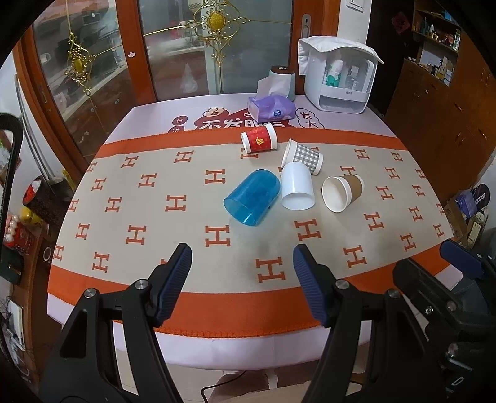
Q: In the robot's view, is the red paper cup seen at column 260, row 139 narrower than 0.068 metres? Write 1 for yes and 0 for no.
A: 0
Q: What should the robot do to move the red paper cup seen at column 260, row 139 to where the white plastic cup seen at column 297, row 188 is? Give the distances along the camera's left/right, up/down and forward/back. In meters, please. Positive means right and up and forward.
A: (0.059, -0.124, -0.102)
Q: Is the blue cup seen at column 250, row 200 farther from the camera than the purple tissue pack seen at column 272, row 108? Answer farther if so, closer if not.
A: closer
